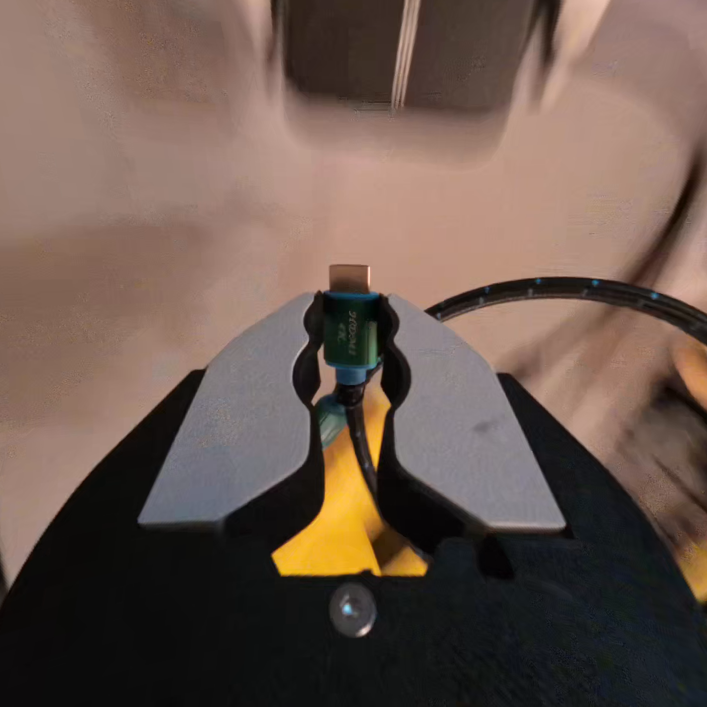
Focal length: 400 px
The picture puts the surface at (168, 373) at a depth of 11.4 inches.
The distance from the camera to the surface at (40, 335) is 9.6 inches.
The vector from the surface at (168, 373) to the green HDMI plug at (349, 335) has a length of 8.2 inches.
Of the green HDMI plug at (349, 335) and the surface at (329, 60), the one with the larger depth is the green HDMI plug at (349, 335).
The range from the camera to the surface at (143, 294) is 9.9 inches.
Along the camera's viewing axis, the surface at (628, 147) is 13.0 inches out.
The picture puts the surface at (326, 95) at a depth of 3.9 inches.
